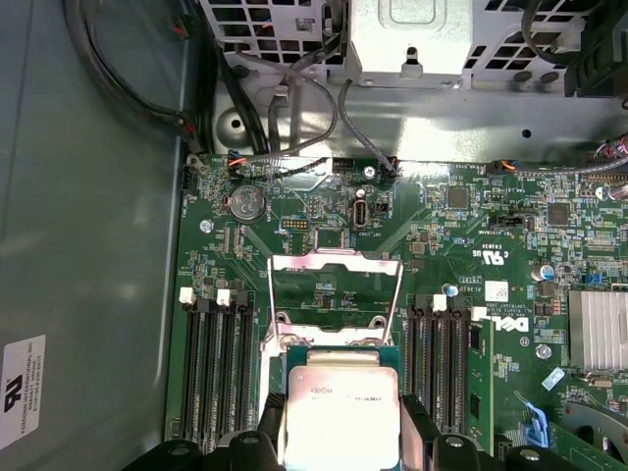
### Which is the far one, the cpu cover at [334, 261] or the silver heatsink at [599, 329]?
The silver heatsink.

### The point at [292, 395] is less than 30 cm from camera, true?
Yes.

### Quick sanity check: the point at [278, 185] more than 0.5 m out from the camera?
No.

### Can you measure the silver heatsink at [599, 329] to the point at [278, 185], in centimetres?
Approx. 19.3 cm.

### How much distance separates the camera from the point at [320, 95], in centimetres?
Approx. 25.0 cm.

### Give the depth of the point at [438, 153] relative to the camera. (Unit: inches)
Approx. 9.6 in.

